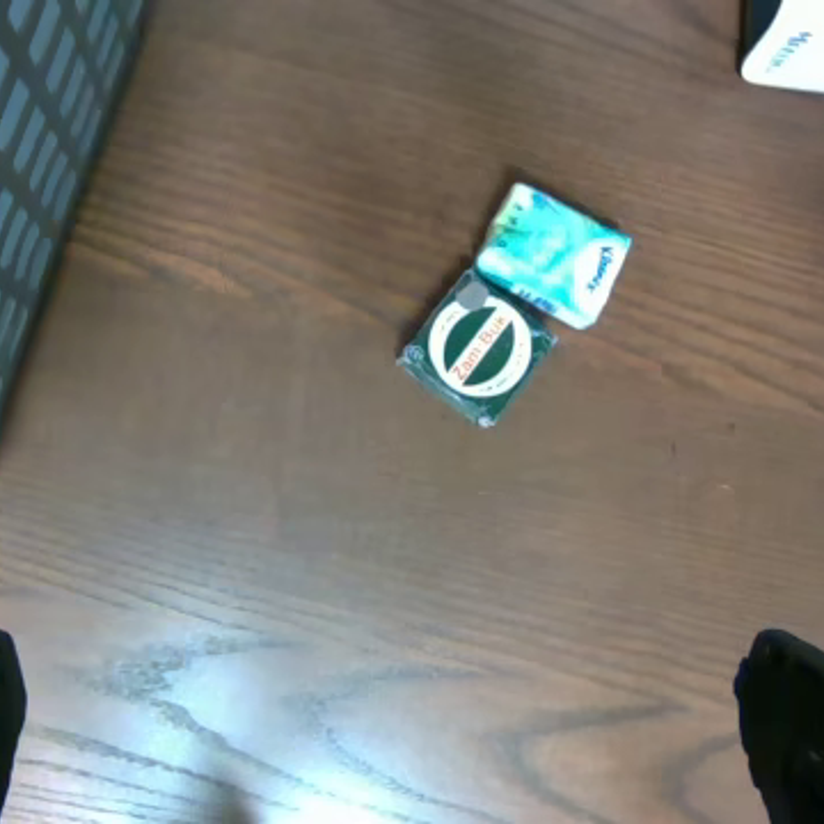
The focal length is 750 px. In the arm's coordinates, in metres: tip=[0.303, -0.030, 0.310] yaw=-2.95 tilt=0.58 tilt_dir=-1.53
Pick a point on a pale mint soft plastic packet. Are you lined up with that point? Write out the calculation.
Pale mint soft plastic packet: pixel (555, 255)
Going straight down, the gripper lands at: (311, 537)
Offset right in the picture ≈ 0.126 m
Offset up in the picture ≈ 0.153 m
Picture right, in the arm's axes = (cos(yaw), sin(yaw)) = (cos(-2.95), sin(-2.95)) = (-0.982, -0.190)
Picture up, in the arm's axes = (-sin(yaw), cos(yaw)) = (0.190, -0.982)
Move = offset right × picture right + offset up × picture up = 0.126 × (-0.982, -0.190) + 0.153 × (0.190, -0.982) = (-0.095, -0.174) m
New position = tip + move = (0.303, -0.030) + (-0.095, -0.174) = (0.208, -0.204) m
Distance to move = √((-0.095)² + (-0.174)²) = 0.198 m
Lined up (within 0.02 m)? 0.198 ≥ 0.02, so no
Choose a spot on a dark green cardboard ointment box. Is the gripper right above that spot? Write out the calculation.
Dark green cardboard ointment box: pixel (472, 355)
Going straight down, the gripper lands at: (311, 537)
Offset right in the picture ≈ 0.083 m
Offset up in the picture ≈ 0.098 m
Picture right, in the arm's axes = (cos(yaw), sin(yaw)) = (cos(-2.95), sin(-2.95)) = (-0.982, -0.190)
Picture up, in the arm's axes = (-sin(yaw), cos(yaw)) = (0.190, -0.982)
Move = offset right × picture right + offset up × picture up = 0.083 × (-0.982, -0.190) + 0.098 × (0.190, -0.982) = (-0.063, -0.112) m
New position = tip + move = (0.303, -0.030) + (-0.063, -0.112) = (0.240, -0.142) m
Distance to move = √((-0.063)² + (-0.112)²) = 0.129 m
Lined up (within 0.02 m)? 0.129 ≥ 0.02, so no
